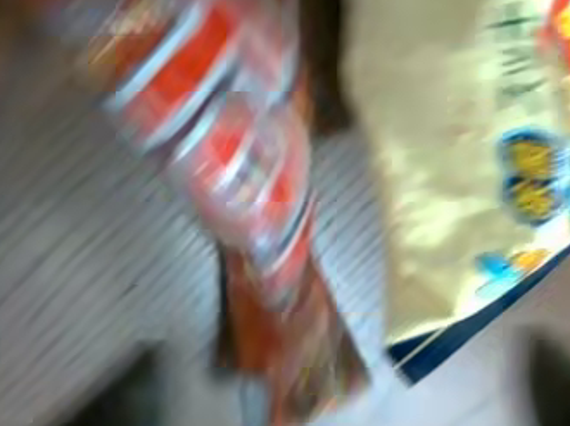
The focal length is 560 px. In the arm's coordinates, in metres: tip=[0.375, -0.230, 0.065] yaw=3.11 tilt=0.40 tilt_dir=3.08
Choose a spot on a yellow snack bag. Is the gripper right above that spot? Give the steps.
Yellow snack bag: at (543, 95)
Where the gripper would land: (247, 231)
Error right in the picture ~ 0.040 m
Error up in the picture ~ 0.045 m
Picture right, in the arm's axes = (cos(yaw), sin(yaw)) = (cos(3.11), sin(3.11)) = (-1.000, 0.032)
Picture up, in the arm's axes = (-sin(yaw), cos(yaw)) = (-0.032, -1.000)
Move = error right * picture right + error up * picture up = 0.040 * (-1.000, 0.032) + 0.045 * (-0.032, -1.000) = (-0.041, -0.044) m
Target = tip + move = (0.375, -0.230) + (-0.041, -0.044) = (0.334, -0.274) m
Length of the move = sqrt((-0.041)**2 + (-0.044)**2) = 0.060 m
Lined up (within 0.02 m)? 0.060 >= 0.02, so no
